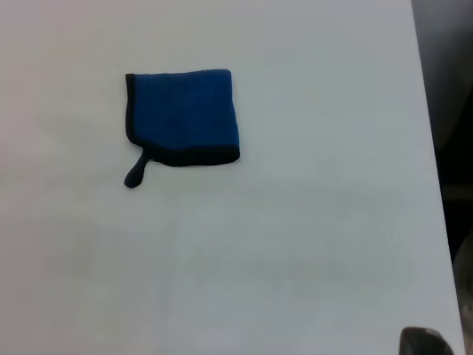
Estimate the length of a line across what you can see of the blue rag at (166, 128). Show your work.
Physical size ~ 11.3 cm
Edge pixels: (126, 131), (236, 125)
Apparent size = sqrt((236 - 126)**2 + (131 - 125)**2) = 110 px
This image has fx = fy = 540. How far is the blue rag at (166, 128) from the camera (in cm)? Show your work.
Distance from the camera = focal length * physical size / apparent size = 540 * 11.3 / 110 = 55.5 cm
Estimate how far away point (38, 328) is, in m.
0.461
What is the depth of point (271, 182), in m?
0.543
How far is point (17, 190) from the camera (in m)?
0.522
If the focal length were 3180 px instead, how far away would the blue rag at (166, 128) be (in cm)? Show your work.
Distance from the camera = focal length * physical size / apparent size = 3180 * 11.3 / 110 = 326.7 cm
